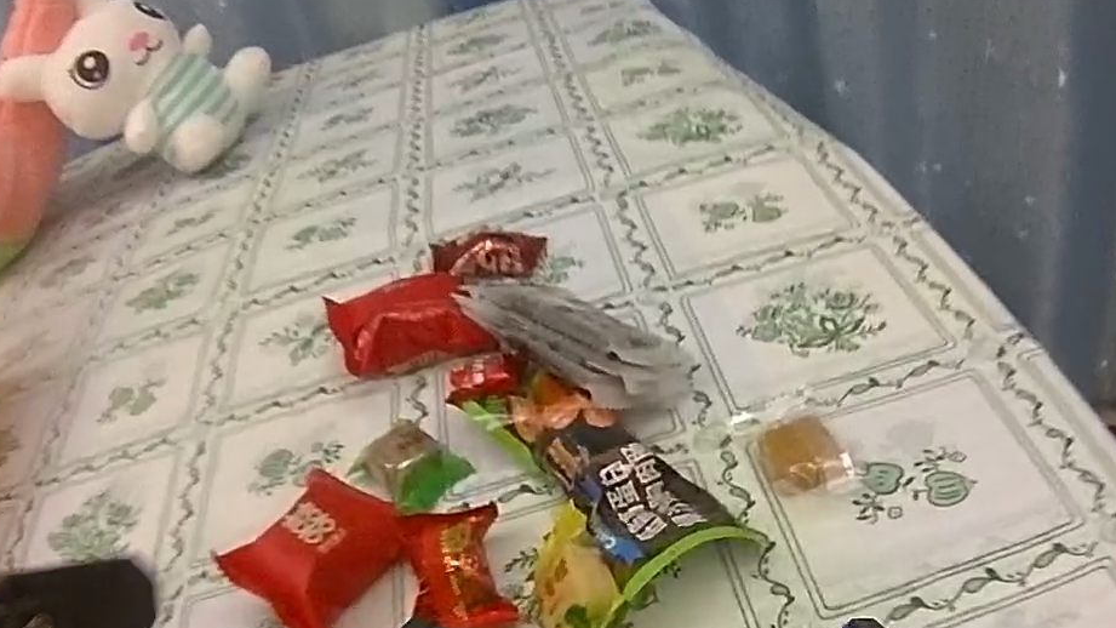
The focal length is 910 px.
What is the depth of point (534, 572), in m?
0.26
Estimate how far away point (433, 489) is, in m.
0.30
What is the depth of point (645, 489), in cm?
26.6
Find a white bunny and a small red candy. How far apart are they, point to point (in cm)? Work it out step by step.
White bunny: at (121, 74), depth: about 51.7 cm
Small red candy: at (337, 540), depth: about 26.6 cm
Gap across the image: about 37.9 cm
Depth gap = 51.7 - 26.6 = 25.1 cm
Total distance = sqrt(gap across the image^2 + depth gap^2) = sqrt(37.9^2 + 25.1^2) = 45.5 cm
